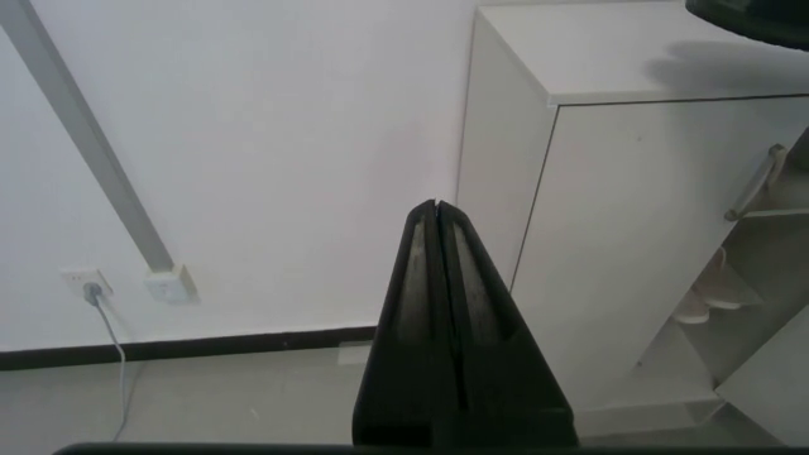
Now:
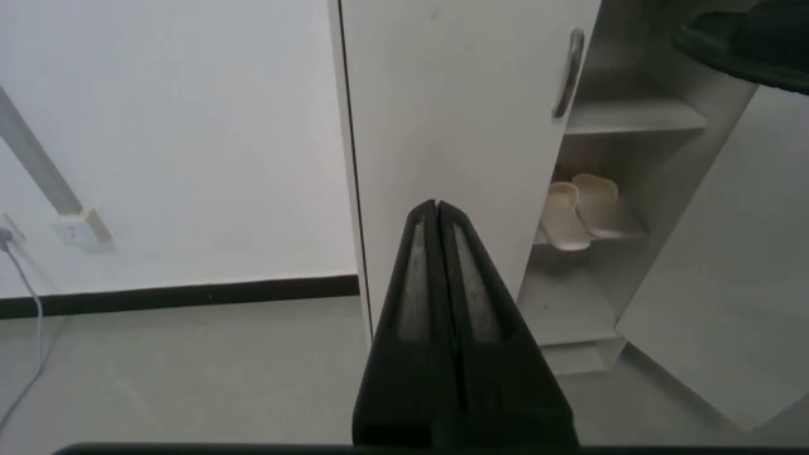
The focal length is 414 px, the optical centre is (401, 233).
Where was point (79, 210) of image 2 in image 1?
[170, 267]
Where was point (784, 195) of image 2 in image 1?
out of view
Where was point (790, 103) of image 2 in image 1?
out of view
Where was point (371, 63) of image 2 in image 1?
[569, 184]
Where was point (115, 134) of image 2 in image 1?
[219, 198]
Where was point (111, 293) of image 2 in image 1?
[190, 341]
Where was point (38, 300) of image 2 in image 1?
[120, 347]
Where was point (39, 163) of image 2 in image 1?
[142, 226]
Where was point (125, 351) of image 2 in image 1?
[206, 401]
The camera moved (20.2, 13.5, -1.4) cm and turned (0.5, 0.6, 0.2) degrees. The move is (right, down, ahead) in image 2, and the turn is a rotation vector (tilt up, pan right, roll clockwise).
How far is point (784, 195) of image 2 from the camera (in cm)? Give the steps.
In image 1: out of view, so can't triangulate
Depth ≈ 55.3 cm
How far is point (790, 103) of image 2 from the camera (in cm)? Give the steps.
In image 1: out of view, so can't triangulate
Depth ≈ 51.3 cm
